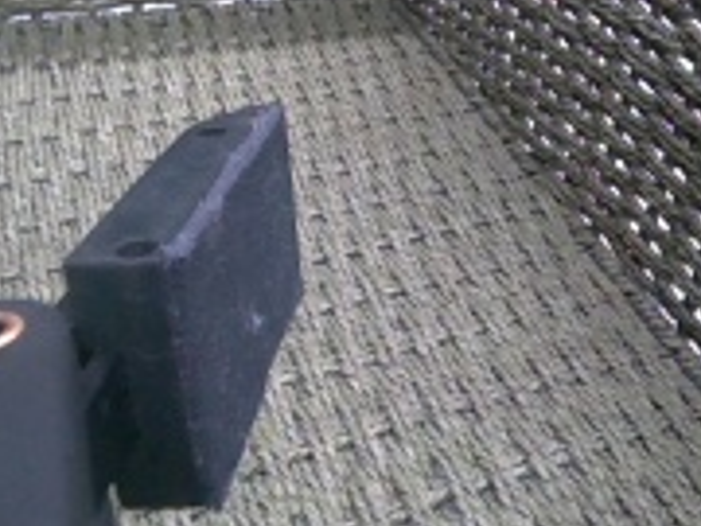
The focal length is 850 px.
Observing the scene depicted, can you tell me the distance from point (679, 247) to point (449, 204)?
3.74 inches

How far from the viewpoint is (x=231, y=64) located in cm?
38.9

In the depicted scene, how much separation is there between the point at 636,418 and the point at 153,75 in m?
0.250

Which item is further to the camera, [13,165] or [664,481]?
[13,165]

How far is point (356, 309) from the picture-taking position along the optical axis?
28.2 cm

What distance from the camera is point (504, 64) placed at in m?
0.345

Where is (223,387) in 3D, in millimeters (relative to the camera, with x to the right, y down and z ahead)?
(-12, 12, 89)

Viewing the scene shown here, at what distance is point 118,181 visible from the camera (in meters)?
0.327

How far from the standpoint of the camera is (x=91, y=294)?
7.9cm

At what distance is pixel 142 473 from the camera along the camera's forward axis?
0.279 feet

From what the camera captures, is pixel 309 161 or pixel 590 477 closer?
pixel 590 477

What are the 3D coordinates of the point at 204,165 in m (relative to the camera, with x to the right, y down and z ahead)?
(-0.015, -0.011, 0.096)

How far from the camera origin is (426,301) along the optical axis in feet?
0.935

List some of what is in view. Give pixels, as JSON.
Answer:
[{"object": "bare basket", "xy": [313, 204]}]

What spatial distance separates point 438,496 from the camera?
0.760 feet

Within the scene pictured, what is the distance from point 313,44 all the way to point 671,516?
272mm

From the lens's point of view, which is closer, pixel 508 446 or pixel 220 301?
pixel 220 301

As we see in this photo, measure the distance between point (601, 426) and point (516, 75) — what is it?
0.506ft
